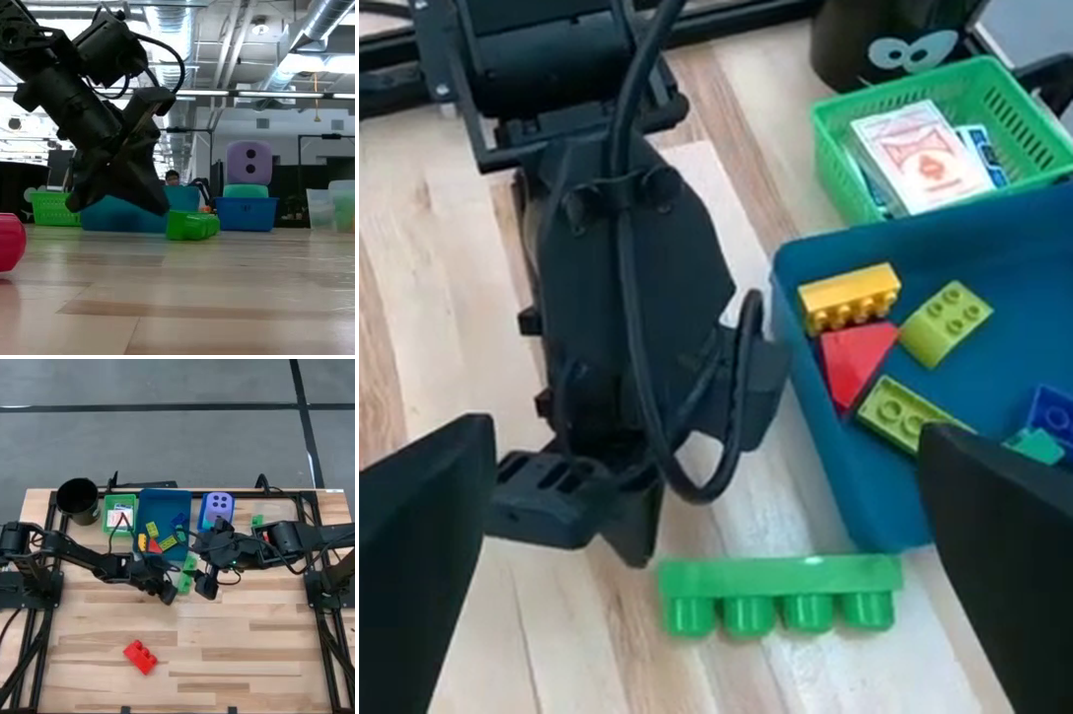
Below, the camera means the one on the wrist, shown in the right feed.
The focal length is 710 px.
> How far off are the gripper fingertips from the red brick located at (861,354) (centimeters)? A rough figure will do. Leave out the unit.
34
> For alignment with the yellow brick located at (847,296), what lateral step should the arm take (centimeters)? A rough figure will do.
right by 12
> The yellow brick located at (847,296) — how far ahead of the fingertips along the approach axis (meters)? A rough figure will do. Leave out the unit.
0.33
